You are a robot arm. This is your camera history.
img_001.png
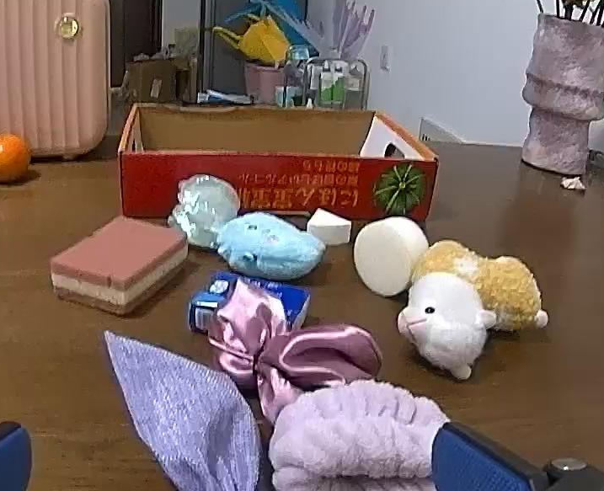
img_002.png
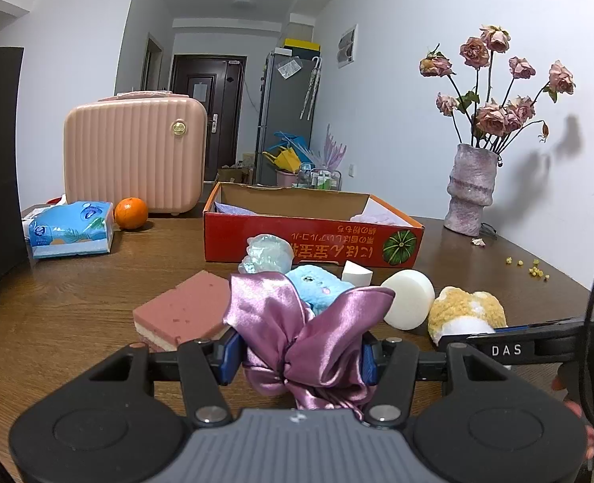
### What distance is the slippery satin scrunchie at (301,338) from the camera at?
The depth is 12.2 cm.

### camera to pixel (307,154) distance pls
It's 258.7 cm away.

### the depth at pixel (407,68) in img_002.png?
131.4 cm, roughly.

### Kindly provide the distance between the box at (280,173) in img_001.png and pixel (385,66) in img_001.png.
About 175.7 cm apart.

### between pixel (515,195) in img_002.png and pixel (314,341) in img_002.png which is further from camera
It would be pixel (515,195) in img_002.png.

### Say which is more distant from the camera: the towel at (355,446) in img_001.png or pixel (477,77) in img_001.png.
It's pixel (477,77) in img_001.png.

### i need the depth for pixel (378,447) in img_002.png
It's 4.7 cm away.

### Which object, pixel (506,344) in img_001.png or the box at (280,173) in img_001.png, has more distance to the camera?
The more distant is the box at (280,173) in img_001.png.

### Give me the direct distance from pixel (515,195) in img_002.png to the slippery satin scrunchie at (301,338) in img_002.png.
94.4 cm or so.

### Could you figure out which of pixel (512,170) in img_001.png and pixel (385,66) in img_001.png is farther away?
The farther one is pixel (385,66) in img_001.png.

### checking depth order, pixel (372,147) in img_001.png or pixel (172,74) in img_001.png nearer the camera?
Looks like pixel (372,147) in img_001.png.

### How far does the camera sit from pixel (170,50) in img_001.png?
The camera is 480.4 cm from pixel (170,50) in img_001.png.

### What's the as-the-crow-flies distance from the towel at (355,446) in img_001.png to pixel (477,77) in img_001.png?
Estimated: 150.2 cm.

